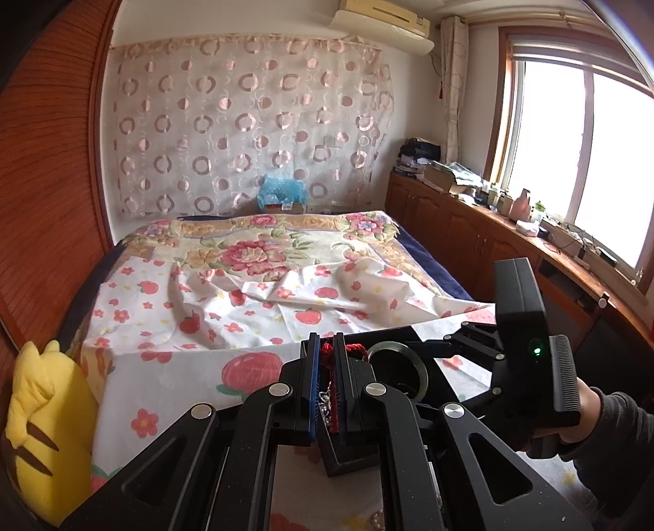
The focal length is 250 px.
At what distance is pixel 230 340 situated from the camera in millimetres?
567

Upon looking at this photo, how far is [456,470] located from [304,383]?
58mm

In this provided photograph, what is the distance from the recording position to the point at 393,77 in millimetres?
1589

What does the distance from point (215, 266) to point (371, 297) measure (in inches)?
23.27

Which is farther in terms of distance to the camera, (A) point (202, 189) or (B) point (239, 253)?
(A) point (202, 189)

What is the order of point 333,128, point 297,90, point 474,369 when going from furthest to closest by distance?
point 333,128, point 297,90, point 474,369

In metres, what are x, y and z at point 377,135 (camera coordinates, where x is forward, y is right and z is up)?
(1.853, 0.429, 1.200)

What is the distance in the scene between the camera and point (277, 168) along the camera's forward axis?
1.840 meters

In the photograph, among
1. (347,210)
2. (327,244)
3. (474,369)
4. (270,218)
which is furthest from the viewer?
(347,210)

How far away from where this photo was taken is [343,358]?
100 mm

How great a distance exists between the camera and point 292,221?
129.9cm

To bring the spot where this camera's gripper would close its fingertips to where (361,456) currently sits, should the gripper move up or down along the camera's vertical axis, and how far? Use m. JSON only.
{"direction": "down", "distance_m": 0.099}

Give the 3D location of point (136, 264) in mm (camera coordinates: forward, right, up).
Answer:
(764, -728, 53)

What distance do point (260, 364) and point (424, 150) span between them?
84.87 inches

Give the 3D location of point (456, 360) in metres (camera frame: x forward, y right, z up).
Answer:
(0.305, 0.181, -0.115)

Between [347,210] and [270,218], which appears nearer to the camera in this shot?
[270,218]

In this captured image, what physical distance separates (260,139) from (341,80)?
79.5 cm

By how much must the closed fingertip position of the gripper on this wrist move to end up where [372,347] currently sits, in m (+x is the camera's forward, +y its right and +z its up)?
(0.102, 0.045, -0.032)

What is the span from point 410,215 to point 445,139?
771 millimetres

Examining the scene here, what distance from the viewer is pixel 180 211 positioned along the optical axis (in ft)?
5.637

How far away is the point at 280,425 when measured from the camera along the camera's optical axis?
0.214ft

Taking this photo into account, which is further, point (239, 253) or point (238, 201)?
point (238, 201)

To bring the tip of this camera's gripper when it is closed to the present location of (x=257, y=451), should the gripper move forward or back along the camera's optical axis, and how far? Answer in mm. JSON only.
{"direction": "back", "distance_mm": 80}

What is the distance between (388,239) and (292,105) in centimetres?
127.4

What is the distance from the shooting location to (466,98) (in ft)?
4.898

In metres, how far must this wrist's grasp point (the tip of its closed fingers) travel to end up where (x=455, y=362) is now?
0.259

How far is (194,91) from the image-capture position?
1.242m
